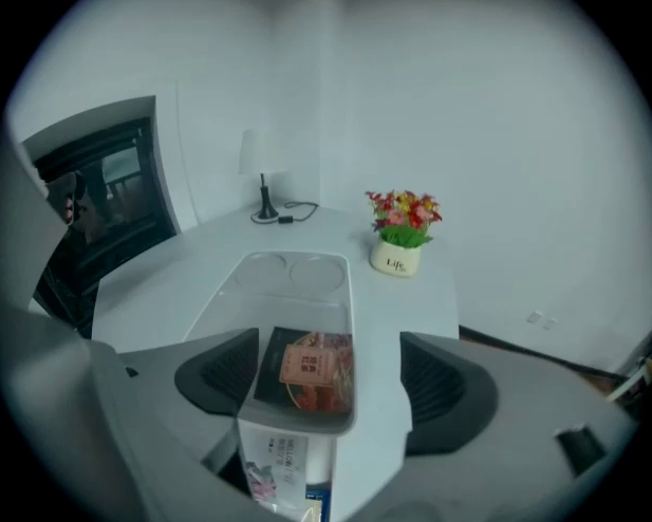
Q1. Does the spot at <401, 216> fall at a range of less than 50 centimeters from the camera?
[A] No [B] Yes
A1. [B] Yes

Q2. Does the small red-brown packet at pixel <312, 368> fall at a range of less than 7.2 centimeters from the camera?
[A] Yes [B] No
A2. [B] No

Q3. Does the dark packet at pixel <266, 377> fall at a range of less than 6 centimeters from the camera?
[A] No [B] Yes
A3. [A] No

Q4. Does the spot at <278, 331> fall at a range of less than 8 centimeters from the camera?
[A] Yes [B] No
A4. [B] No

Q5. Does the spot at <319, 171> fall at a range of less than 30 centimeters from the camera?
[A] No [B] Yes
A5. [A] No

